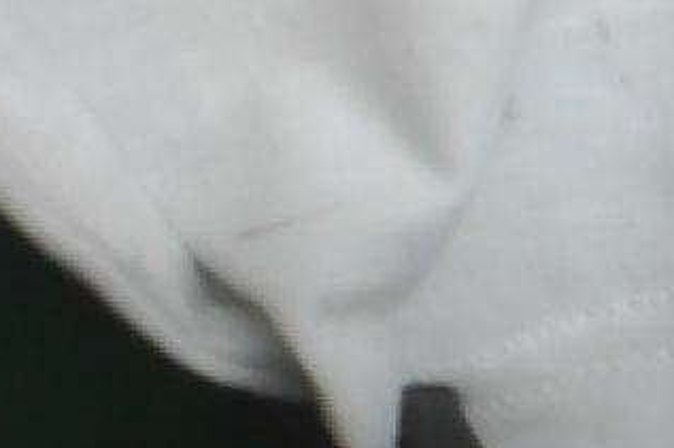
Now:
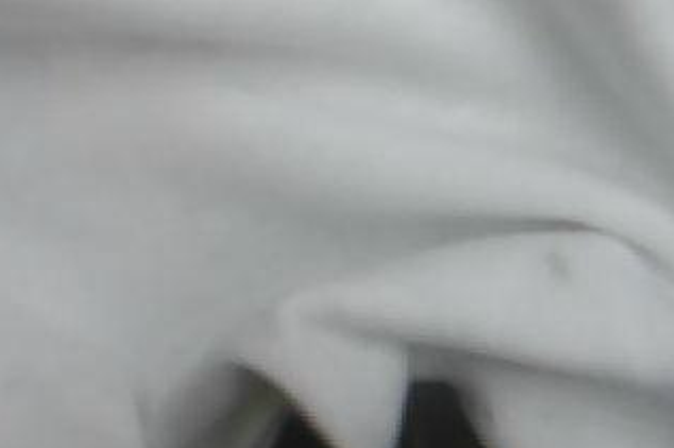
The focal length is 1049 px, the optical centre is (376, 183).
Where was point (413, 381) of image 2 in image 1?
moved
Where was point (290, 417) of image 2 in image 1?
on the gripper
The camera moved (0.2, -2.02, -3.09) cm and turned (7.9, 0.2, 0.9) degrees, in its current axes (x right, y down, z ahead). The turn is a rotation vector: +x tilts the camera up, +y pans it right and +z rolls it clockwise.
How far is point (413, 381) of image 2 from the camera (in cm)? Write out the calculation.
In image 1: it moved, so can't triangulate
Depth ~ 11.5 cm
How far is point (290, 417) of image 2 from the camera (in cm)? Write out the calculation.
In image 1: it moves with the camera, so can't triangulate
Depth ~ 10.7 cm
